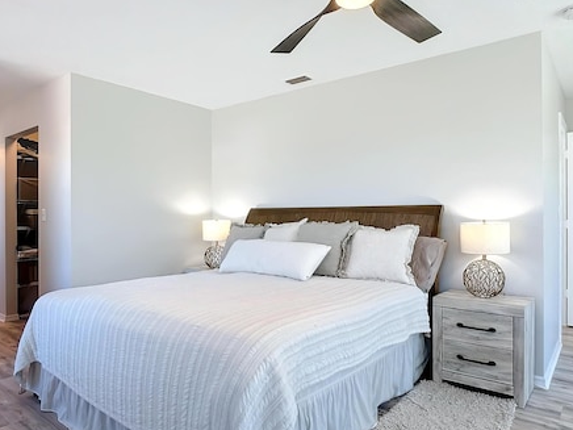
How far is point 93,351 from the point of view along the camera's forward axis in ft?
6.92

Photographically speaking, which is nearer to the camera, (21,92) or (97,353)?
(97,353)

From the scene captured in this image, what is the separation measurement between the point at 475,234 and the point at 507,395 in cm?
107

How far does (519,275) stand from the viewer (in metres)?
2.90

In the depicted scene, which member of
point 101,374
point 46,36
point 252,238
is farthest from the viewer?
point 252,238

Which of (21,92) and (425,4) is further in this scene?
(21,92)

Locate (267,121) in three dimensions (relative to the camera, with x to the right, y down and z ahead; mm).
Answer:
(-207, -1052, 4635)

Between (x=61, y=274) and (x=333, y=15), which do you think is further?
(x=61, y=274)

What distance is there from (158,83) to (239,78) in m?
0.86

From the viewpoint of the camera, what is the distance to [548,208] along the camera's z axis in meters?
3.02

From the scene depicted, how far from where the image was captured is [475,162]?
315 cm

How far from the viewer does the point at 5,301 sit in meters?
4.90

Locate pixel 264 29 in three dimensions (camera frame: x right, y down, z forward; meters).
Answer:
(-0.15, -1.32, 2.94)

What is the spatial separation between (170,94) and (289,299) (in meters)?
3.15

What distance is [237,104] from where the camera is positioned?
4917 mm

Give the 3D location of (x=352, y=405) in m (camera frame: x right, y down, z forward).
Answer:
(0.35, 1.01, 2.10)

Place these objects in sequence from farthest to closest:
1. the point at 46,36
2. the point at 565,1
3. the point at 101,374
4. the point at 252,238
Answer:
the point at 252,238 > the point at 46,36 > the point at 565,1 > the point at 101,374

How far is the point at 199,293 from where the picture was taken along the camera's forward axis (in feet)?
7.96

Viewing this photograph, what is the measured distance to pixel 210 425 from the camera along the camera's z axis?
1511 mm

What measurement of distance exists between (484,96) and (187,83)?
110 inches

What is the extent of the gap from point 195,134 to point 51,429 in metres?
3.45

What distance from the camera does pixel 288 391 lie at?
4.99ft

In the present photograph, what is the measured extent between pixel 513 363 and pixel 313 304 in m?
1.43
